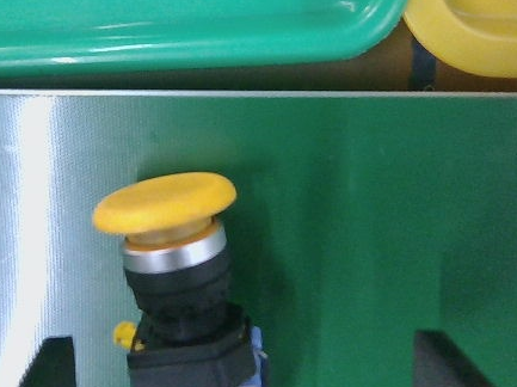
How far apart are the jaw tips and the yellow button @ (172,265) (centimetres)? No need to be exact. Don't use digits.
four centimetres
